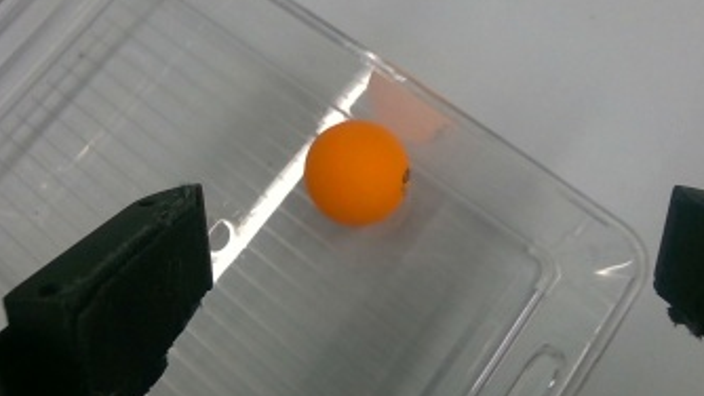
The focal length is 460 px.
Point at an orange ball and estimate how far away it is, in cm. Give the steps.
Position in the image: (355, 171)
Opposite edges: (357, 121), (357, 226)
Size in pixels = 226 - 121 = 105 px
Actual size ≈ 3.9 cm
Distance = focal length * actual size / size in pixels = 460 * 3.9 / 105 = 17.1 cm
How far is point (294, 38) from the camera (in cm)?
22.6
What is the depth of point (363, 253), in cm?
19.8
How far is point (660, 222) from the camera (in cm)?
19.3
